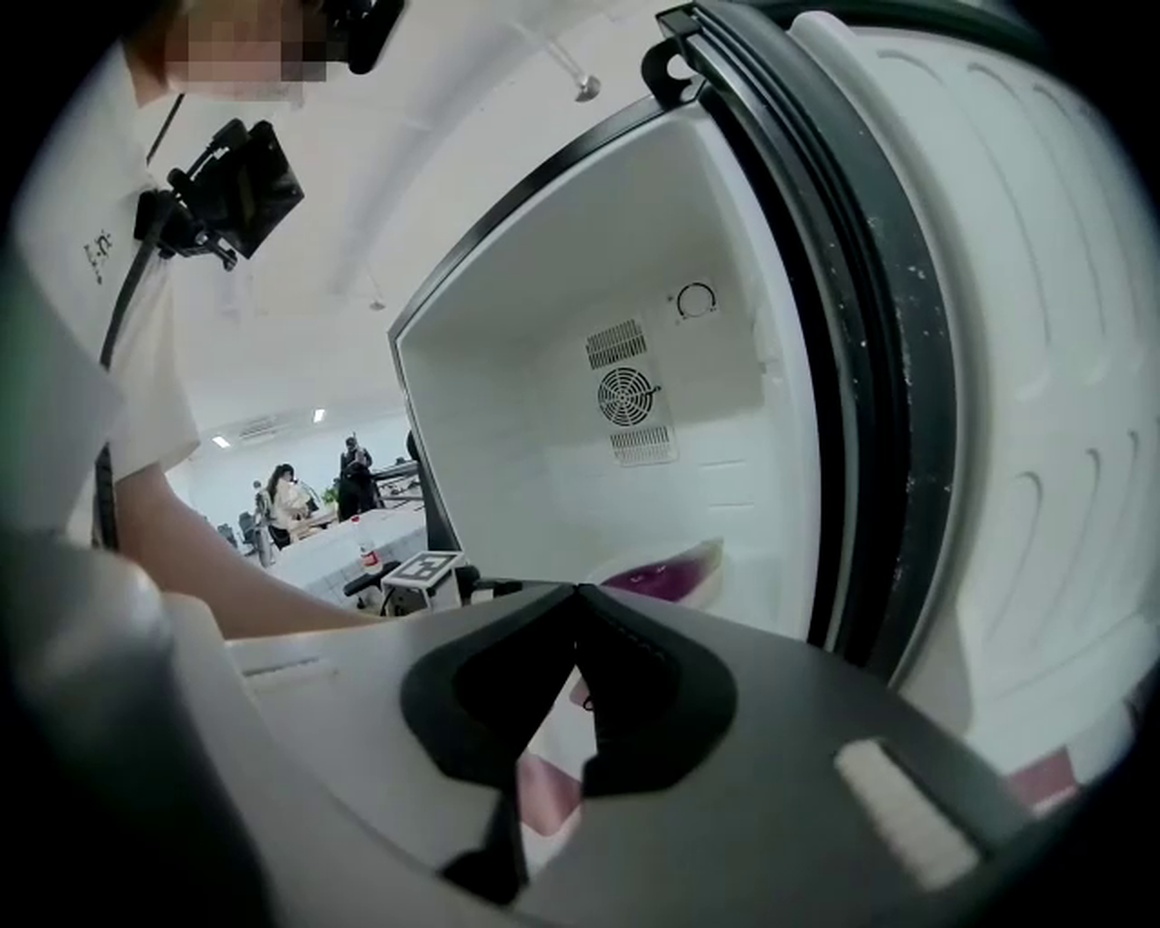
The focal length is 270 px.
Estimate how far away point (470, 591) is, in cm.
22.9
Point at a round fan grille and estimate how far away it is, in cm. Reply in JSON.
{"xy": [626, 392], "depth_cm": 38.5}
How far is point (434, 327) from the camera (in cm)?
29.2
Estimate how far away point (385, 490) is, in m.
2.365
